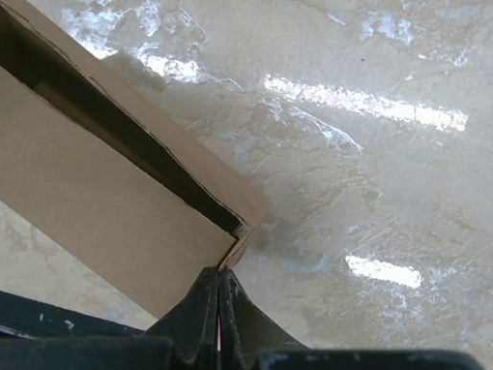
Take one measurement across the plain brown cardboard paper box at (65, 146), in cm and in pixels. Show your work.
Actual size ≈ 7.2 cm
Edge pixels: (16, 211), (119, 77)
Apparent size = √((119 - 16)² + (211 - 77)²) = 169 px
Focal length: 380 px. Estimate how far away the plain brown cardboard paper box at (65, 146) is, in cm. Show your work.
Depth = focal length · actual size / apparent size = 380 · 7.2 / 169 = 16.2 cm
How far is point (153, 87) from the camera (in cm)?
24.7
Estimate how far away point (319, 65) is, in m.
0.226
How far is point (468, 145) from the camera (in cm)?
22.0
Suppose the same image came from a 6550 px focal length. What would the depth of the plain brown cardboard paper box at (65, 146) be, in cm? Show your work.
Depth = focal length · actual size / apparent size = 6550 · 7.2 / 169 = 279.1 cm
